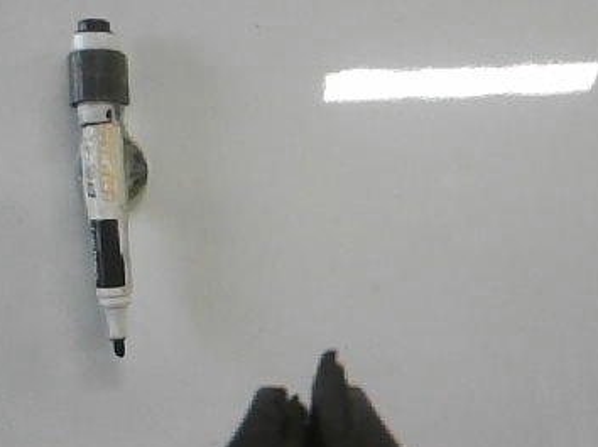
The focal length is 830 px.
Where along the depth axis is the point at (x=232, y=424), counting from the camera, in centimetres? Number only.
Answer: 37.8
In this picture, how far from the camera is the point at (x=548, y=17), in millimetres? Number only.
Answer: 363
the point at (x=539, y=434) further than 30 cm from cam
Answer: Yep.
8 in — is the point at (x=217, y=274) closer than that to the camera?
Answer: Nope.
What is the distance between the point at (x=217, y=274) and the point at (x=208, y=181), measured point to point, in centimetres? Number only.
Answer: 4.2
